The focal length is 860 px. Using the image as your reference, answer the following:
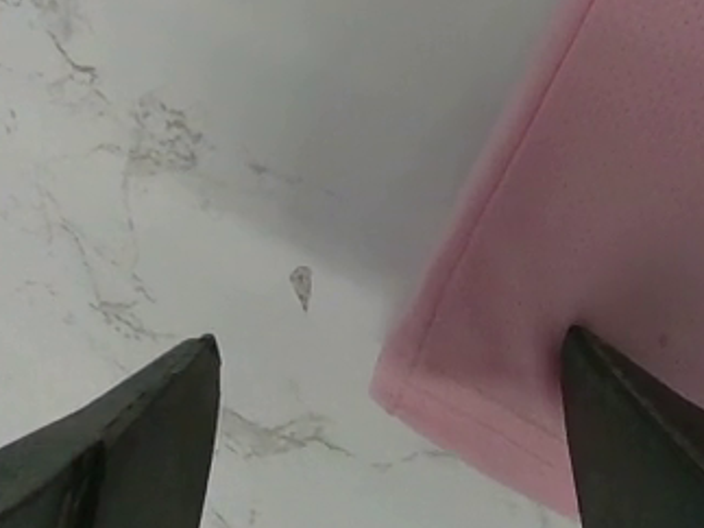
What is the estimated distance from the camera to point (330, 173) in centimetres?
16.3

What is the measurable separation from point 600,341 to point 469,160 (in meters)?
0.037

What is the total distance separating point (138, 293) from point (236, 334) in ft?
0.106

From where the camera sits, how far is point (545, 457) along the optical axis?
0.550 ft

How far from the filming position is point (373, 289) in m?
0.173

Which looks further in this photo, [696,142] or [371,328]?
[371,328]

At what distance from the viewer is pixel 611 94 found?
4.82 inches

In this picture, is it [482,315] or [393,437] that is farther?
[393,437]

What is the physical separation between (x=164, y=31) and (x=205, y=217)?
0.137 ft

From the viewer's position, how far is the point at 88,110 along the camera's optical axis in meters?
0.196

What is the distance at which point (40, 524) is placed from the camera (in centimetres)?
7.8

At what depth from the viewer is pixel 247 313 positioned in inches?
7.90

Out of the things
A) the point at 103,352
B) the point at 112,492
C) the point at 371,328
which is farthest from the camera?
the point at 103,352

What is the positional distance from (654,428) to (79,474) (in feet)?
0.207

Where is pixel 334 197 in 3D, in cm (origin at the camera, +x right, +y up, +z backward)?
(-0.3, 1.3, -16.6)

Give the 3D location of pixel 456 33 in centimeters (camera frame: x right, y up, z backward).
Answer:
(1.7, 3.6, -13.3)

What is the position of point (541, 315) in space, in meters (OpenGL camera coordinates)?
(0.034, -0.009, -0.150)

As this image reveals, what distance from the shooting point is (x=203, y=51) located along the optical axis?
16.6 centimetres

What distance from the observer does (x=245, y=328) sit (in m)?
0.204

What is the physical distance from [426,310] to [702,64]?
73mm

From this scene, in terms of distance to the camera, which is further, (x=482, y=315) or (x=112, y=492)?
(x=482, y=315)

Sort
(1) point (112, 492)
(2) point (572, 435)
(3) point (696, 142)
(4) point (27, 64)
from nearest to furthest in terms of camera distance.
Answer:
(1) point (112, 492), (3) point (696, 142), (2) point (572, 435), (4) point (27, 64)

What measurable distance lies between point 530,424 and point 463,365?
17 mm
